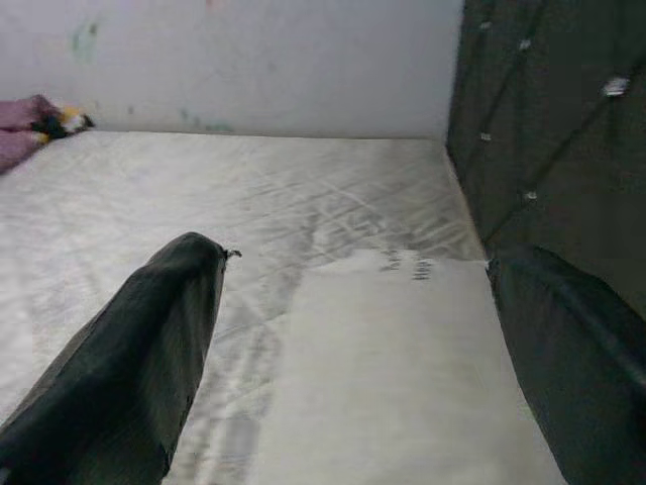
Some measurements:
What's the z-distance of the pillow seen at column 404, row 374 from the camera?
35 centimetres

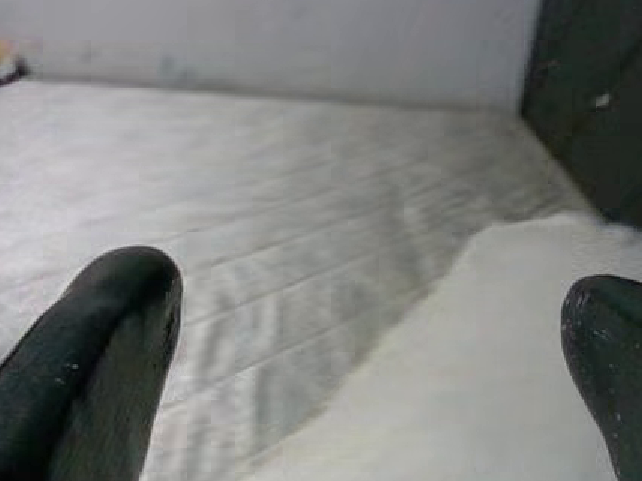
What's the z-distance of the pillow seen at column 497, row 408 from the camera?
39 centimetres

